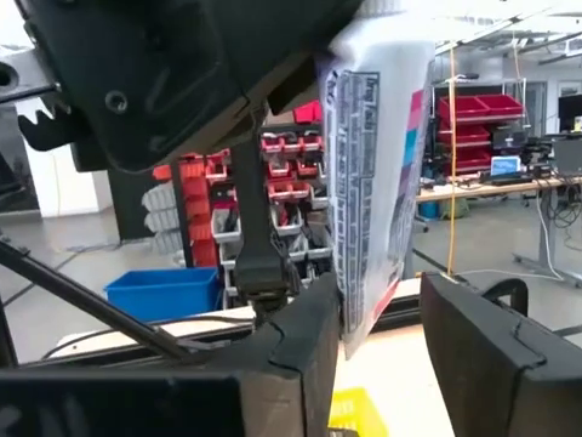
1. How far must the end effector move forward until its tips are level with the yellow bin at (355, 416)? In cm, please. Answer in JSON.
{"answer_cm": 21.0}
